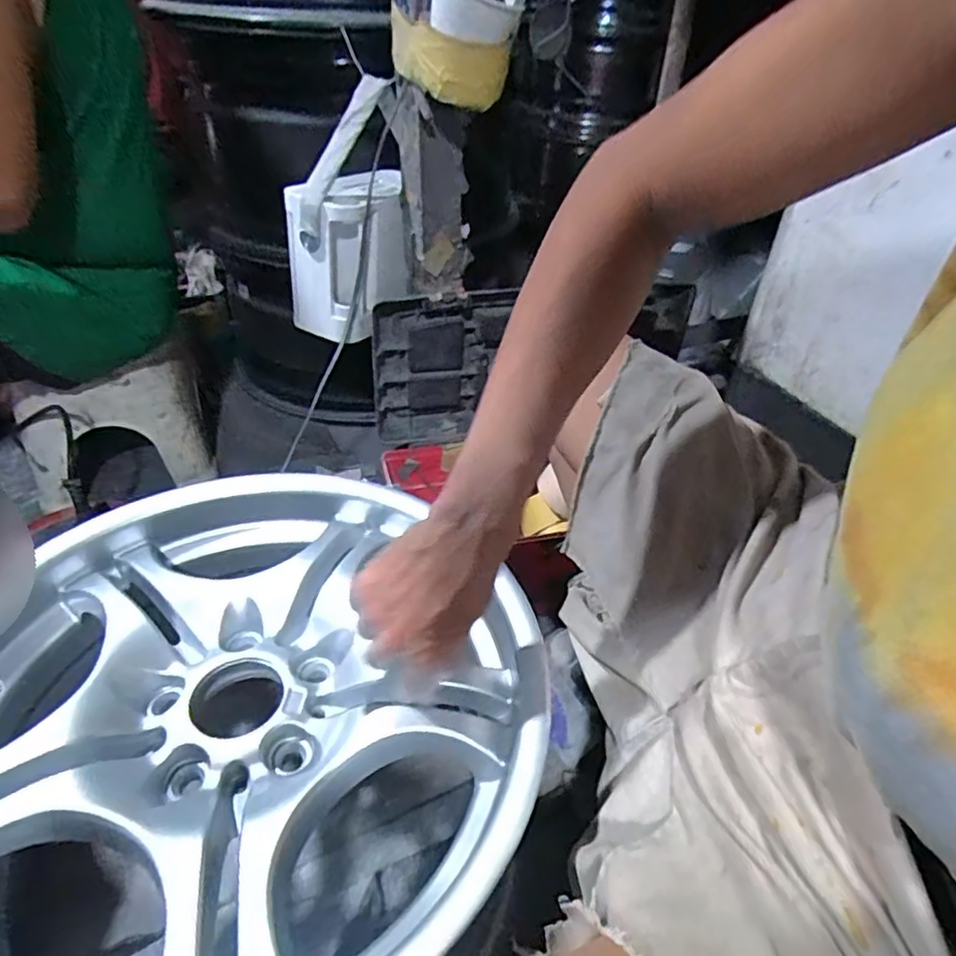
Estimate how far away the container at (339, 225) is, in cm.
69.6
